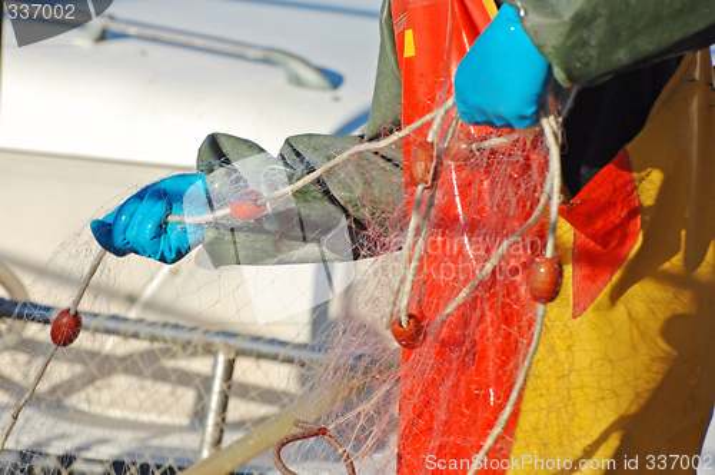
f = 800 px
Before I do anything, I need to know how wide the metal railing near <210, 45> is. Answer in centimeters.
2.5 centimeters
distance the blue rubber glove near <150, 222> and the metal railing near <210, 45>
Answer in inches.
24.0 inches
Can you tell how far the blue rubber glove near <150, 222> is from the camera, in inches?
33.8 inches
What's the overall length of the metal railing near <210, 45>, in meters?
0.434 meters
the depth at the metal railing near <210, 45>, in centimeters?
137.8 centimeters
